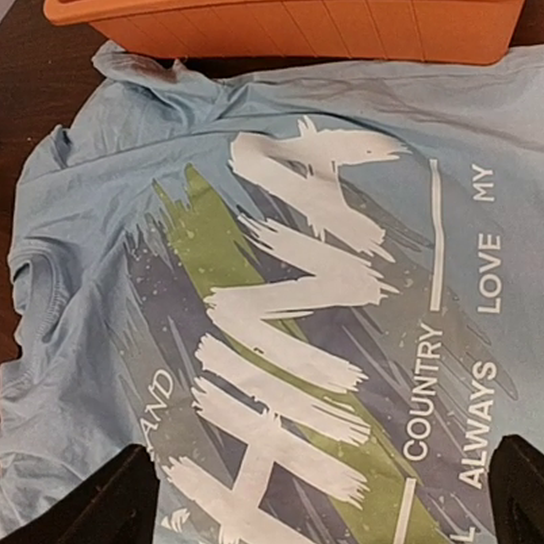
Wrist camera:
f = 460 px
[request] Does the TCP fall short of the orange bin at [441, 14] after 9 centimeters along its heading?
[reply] Yes
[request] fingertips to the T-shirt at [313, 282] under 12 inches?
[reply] Yes
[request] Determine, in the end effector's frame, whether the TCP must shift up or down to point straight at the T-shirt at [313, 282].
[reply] Down
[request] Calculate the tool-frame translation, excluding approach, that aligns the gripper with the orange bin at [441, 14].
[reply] Right by 2.7 inches, up by 4.0 inches
